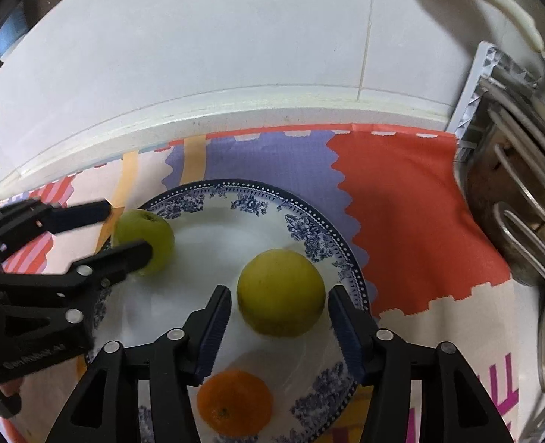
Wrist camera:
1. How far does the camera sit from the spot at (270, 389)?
That's 111 millimeters.
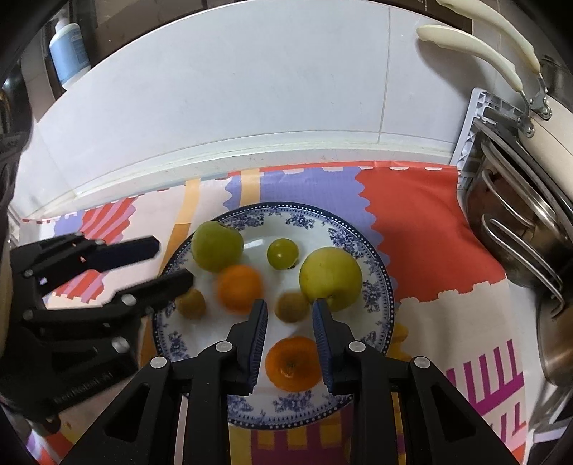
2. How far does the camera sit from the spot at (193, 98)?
That's 209 millimeters.
